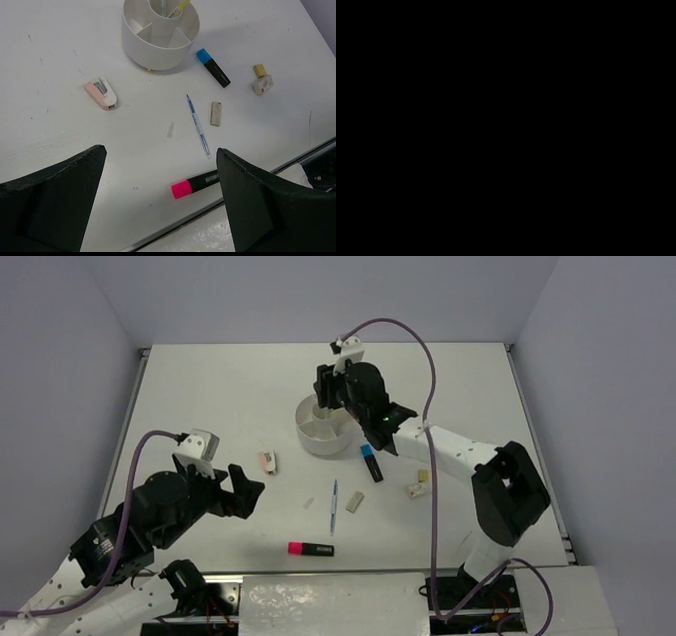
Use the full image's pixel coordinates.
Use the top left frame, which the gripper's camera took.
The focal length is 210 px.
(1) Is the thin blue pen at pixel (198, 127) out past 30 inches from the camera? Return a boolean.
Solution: False
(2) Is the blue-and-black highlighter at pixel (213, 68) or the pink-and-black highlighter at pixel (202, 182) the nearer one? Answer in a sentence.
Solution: In this photo, of the blue-and-black highlighter at pixel (213, 68) and the pink-and-black highlighter at pixel (202, 182), the one closer to the camera is the pink-and-black highlighter.
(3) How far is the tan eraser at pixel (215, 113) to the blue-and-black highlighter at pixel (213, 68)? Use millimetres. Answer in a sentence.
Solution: The vector from the tan eraser at pixel (215, 113) to the blue-and-black highlighter at pixel (213, 68) has a length of 112 millimetres.
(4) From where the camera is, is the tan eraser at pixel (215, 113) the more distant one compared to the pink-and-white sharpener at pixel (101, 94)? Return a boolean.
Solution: True
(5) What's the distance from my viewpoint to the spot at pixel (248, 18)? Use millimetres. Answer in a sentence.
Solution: The estimated depth of the spot at pixel (248, 18) from the camera is 582 millimetres.
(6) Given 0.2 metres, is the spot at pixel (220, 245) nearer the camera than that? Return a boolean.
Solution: False
